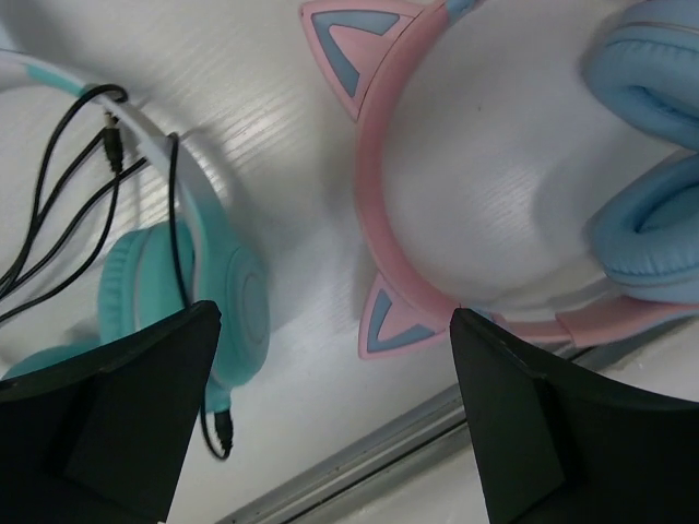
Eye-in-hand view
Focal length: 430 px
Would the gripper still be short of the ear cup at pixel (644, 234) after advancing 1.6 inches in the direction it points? Yes
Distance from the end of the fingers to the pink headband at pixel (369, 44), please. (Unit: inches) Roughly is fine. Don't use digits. Five inches
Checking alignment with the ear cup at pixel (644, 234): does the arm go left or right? Right
